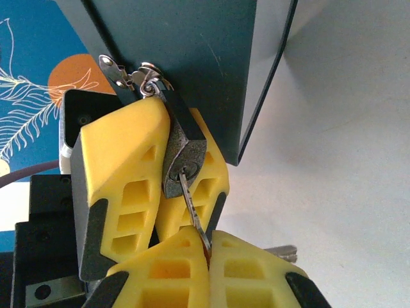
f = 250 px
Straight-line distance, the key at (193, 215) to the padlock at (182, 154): 24 millimeters.
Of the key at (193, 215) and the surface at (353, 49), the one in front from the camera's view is the key at (193, 215).
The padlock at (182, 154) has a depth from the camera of 82 millimeters.
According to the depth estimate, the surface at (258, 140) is 265 millimeters from the camera.
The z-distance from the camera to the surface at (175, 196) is 95 millimeters.
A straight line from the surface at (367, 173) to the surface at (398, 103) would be 40 millimeters long.
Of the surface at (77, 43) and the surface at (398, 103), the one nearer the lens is the surface at (398, 103).
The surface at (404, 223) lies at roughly 122 millimeters from the camera.
